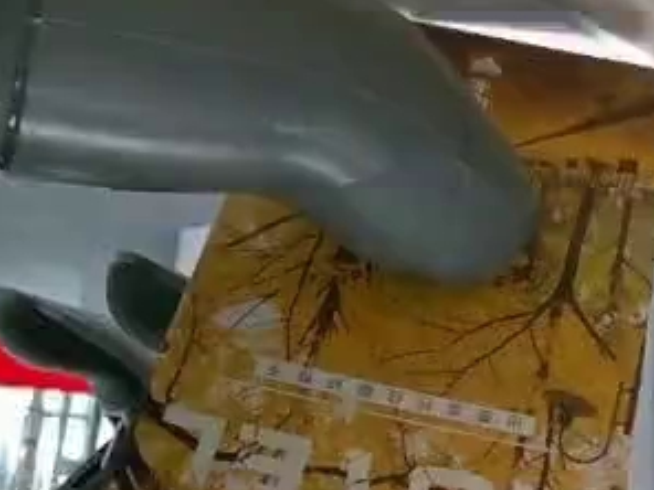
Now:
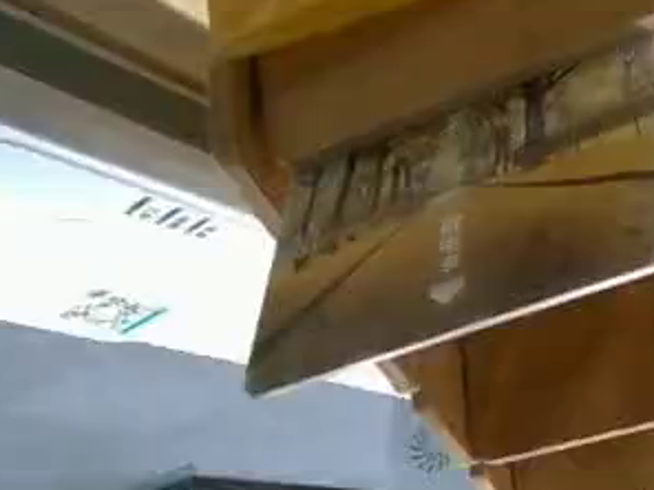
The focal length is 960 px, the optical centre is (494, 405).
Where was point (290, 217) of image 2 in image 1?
out of view
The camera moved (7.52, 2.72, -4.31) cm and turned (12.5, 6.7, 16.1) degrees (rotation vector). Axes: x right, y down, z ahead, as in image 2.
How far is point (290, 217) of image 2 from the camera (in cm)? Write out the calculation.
In image 1: out of view, so can't triangulate
Estimated depth ≈ 13.2 cm
